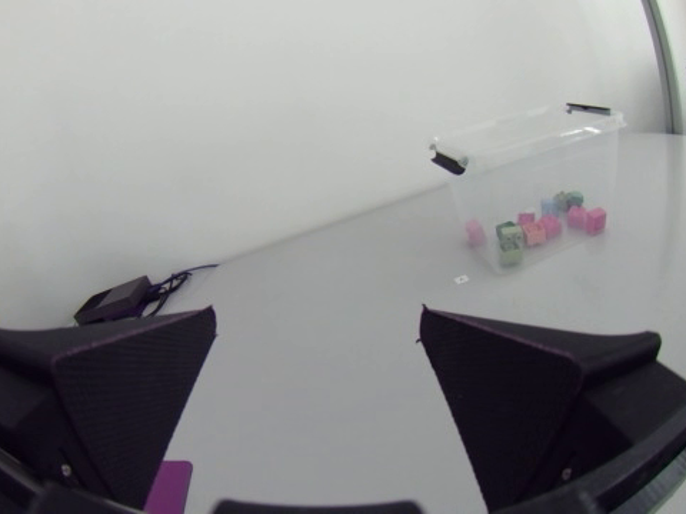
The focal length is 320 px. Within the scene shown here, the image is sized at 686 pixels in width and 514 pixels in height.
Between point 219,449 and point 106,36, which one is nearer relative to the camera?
point 219,449

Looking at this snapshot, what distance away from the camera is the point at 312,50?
0.608 meters

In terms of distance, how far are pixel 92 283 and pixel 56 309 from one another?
0.855 ft

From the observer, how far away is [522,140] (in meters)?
0.469

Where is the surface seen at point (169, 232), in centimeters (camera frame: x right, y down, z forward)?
(-44.3, -5.9, 74.4)

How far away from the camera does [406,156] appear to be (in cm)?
73.8

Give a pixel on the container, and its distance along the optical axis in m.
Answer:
[529, 154], 0.303 m

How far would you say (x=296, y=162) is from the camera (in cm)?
71.3

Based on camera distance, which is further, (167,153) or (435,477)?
(167,153)

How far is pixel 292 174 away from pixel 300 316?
1.216 ft

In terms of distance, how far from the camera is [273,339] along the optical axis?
457mm

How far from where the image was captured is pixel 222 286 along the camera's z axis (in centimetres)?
67.0

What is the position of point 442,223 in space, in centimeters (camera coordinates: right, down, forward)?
(19.3, -6.3, 60.6)

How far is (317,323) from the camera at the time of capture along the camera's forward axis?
461mm

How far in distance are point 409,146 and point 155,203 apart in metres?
0.645

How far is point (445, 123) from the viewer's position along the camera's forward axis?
71.3cm

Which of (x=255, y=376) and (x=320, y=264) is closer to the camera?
(x=255, y=376)

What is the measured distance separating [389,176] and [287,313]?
1.394 feet

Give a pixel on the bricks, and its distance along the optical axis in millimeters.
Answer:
(538, 226), 376 millimeters
